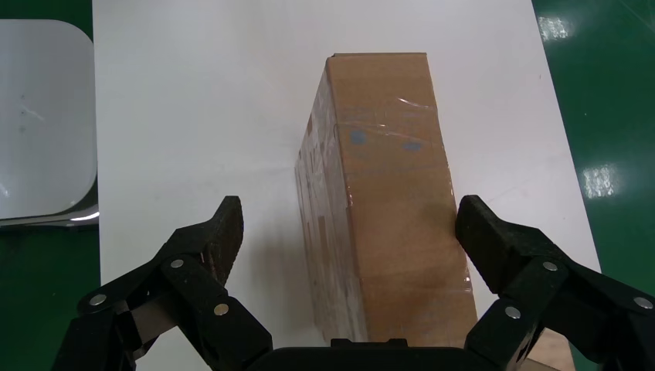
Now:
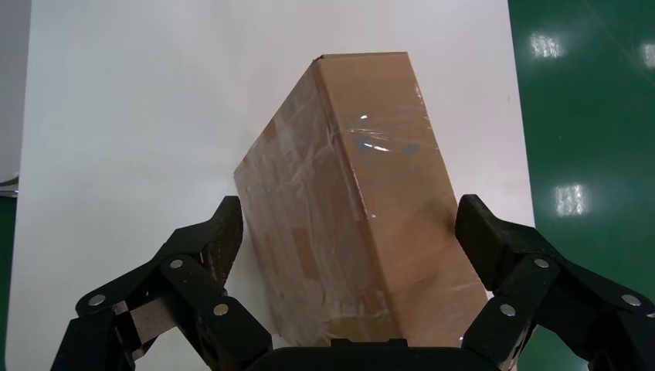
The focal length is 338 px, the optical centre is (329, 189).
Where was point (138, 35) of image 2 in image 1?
[188, 49]
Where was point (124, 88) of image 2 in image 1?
[181, 100]
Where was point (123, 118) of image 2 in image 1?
[183, 128]
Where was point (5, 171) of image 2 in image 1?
[63, 196]
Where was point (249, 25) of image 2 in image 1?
[288, 29]
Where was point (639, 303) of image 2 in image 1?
on the gripper
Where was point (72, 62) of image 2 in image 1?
[132, 82]
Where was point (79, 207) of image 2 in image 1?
[153, 214]
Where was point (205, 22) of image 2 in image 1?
[247, 30]
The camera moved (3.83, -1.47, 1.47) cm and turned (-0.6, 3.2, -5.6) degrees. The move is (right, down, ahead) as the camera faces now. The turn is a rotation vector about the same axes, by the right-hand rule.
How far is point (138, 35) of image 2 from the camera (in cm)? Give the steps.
Match in image 1: (188, 49)
Lens distortion: small
Without the rotation = (188, 49) rotated by (0.6, -3.2, 5.6) degrees = (180, 27)
Shift in x = 180 - 138 = 42 px
Pixels from centre = 180 - 329 = -149 px
Depth = (focal length * move right - pixels from centre * move ahead) / shift = (338 * 3.83 - (-149) * 1.47) / 42 = (1294.54 - (-219.03)) / 42 = 1513.57 / 42 = 36.0 cm
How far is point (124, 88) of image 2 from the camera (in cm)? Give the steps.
Match in image 1: (181, 100)
Lens distortion: small
Without the rotation = (181, 100) rotated by (0.6, -3.2, 5.6) degrees = (167, 78)
Shift in x = 167 - 124 = 43 px
Pixels from centre = 167 - 329 = -162 px
Depth = (focal length * move right - pixels from centre * move ahead) / shift = (338 * 3.83 - (-162) * 1.47) / 43 = (1294.54 - (-238.14)) / 43 = 1532.68 / 43 = 35.6 cm
